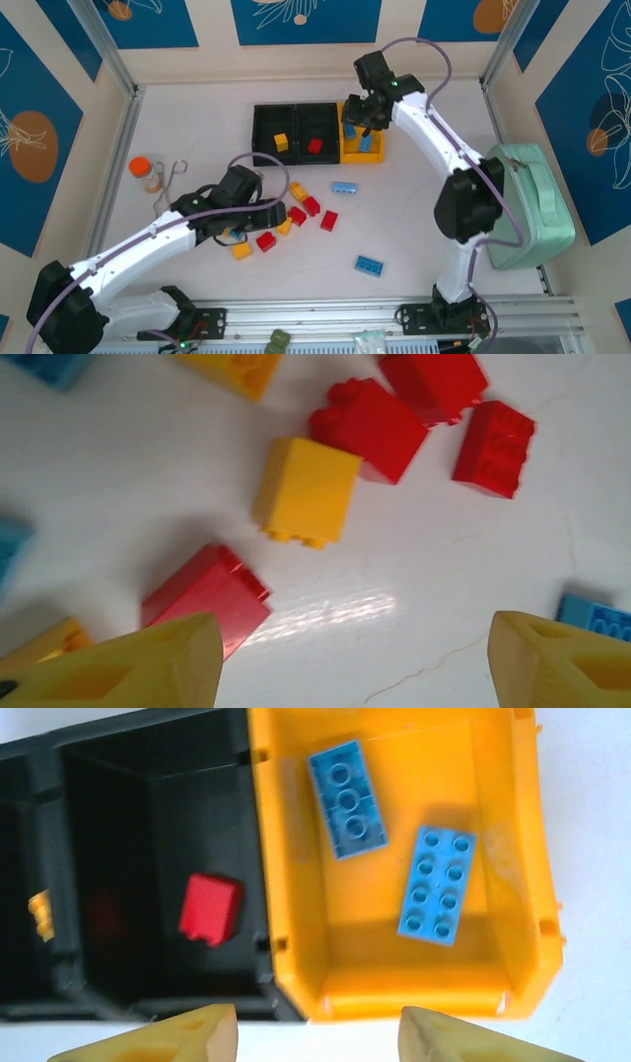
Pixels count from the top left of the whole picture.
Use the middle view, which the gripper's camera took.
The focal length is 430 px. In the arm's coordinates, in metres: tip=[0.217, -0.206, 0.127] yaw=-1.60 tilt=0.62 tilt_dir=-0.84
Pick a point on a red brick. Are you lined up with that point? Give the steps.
Red brick: pixel (367, 429)
Going straight down, the gripper lands at: (240, 545)
Offset right in the picture ~ 0.049 m
Offset up in the picture ~ 0.051 m
Picture right, in the arm's axes = (cos(yaw), sin(yaw)) = (cos(-1.60), sin(-1.60)) = (-0.029, -1.000)
Picture up, in the arm's axes = (-sin(yaw), cos(yaw)) = (1.000, -0.029)
Move = offset right * picture right + offset up * picture up = 0.049 * (-0.029, -1.000) + 0.051 * (1.000, -0.029) = (0.050, -0.050) m
Target = tip + move = (0.217, -0.206) + (0.050, -0.050) = (0.267, -0.256) m
Distance to move = sqrt(0.050**2 + (-0.050)**2) = 0.071 m
Lined up (within 0.02 m)? 0.071 >= 0.02, so no
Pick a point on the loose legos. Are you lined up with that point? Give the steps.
Loose legos: pixel (493, 447)
Going straight down, the gripper lands at: (240, 545)
Offset right in the picture ~ 0.130 m
Offset up in the picture ~ 0.044 m
Picture right, in the arm's axes = (cos(yaw), sin(yaw)) = (cos(-1.60), sin(-1.60)) = (-0.029, -1.000)
Picture up, in the arm's axes = (-sin(yaw), cos(yaw)) = (1.000, -0.029)
Move = offset right * picture right + offset up * picture up = 0.130 * (-0.029, -1.000) + 0.044 * (1.000, -0.029) = (0.040, -0.131) m
Target = tip + move = (0.217, -0.206) + (0.040, -0.131) = (0.257, -0.337) m
Distance to move = sqrt(0.040**2 + (-0.131)**2) = 0.137 m
Lined up (within 0.02 m)? 0.137 >= 0.02, so no
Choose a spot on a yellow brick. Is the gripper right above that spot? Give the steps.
Yellow brick: pixel (306, 491)
Going straight down, the gripper lands at: (240, 545)
Offset right in the picture ~ 0.020 m
Offset up in the picture ~ 0.026 m
Picture right, in the arm's axes = (cos(yaw), sin(yaw)) = (cos(-1.60), sin(-1.60)) = (-0.029, -1.000)
Picture up, in the arm's axes = (-sin(yaw), cos(yaw)) = (1.000, -0.029)
Move = offset right * picture right + offset up * picture up = 0.020 * (-0.029, -1.000) + 0.026 * (1.000, -0.029) = (0.025, -0.021) m
Target = tip + move = (0.217, -0.206) + (0.025, -0.021) = (0.242, -0.227) m
Distance to move = sqrt(0.025**2 + (-0.021)**2) = 0.033 m
Lined up (within 0.02 m)? 0.033 >= 0.02, so no
